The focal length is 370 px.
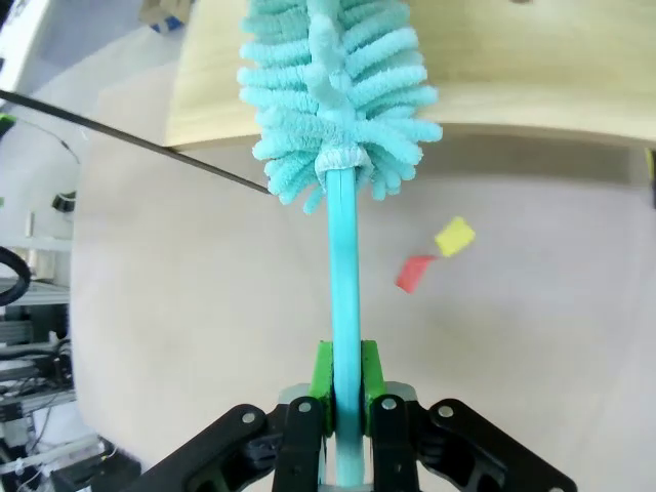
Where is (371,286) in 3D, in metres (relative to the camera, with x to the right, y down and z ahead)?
(0.051, 0.028, 0.348)

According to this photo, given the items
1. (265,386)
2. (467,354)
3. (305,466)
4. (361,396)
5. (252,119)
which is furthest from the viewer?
(265,386)

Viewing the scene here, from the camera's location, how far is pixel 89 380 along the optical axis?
0.591 meters

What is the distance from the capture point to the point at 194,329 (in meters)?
0.454

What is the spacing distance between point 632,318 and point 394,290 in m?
0.225

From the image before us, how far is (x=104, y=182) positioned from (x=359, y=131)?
59.3 centimetres

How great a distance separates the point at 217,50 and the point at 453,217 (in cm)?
23.8

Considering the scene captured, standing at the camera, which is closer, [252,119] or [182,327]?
[252,119]

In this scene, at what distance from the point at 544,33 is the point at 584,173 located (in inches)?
6.75

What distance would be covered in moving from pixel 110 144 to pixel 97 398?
0.461m

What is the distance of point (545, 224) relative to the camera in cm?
27.6

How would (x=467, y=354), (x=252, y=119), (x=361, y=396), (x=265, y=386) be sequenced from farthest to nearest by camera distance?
(x=265, y=386) > (x=467, y=354) > (x=252, y=119) > (x=361, y=396)

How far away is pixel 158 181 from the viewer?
49.6 centimetres

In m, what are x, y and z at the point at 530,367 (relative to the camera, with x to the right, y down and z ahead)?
(0.184, 0.095, 0.277)

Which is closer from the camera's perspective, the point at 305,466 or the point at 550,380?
the point at 305,466

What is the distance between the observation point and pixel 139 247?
20.12 inches

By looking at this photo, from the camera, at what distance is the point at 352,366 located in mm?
116

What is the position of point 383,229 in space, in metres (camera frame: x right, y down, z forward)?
(0.062, -0.026, 0.345)

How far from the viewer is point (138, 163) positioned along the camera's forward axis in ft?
1.710

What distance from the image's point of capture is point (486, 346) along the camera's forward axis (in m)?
0.297

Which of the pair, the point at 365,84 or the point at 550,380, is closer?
the point at 365,84

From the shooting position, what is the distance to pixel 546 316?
27.3cm

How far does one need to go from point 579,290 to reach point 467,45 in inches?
8.74
